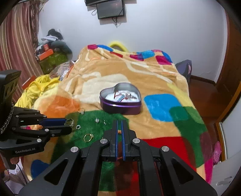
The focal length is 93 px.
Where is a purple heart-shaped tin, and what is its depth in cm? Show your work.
Position in the image: (120, 104)
Endpoints: (99, 98), (141, 98)
Span in pixels = 141 - 99 = 42 px
Actual span ≈ 9.6 cm
Depth = focal length × actual span / span in pixels = 93 × 9.6 / 42 = 21.3 cm
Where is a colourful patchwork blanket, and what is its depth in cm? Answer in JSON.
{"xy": [159, 104], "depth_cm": 22.7}
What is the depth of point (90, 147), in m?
0.068
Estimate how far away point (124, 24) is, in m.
1.044
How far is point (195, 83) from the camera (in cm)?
122.5
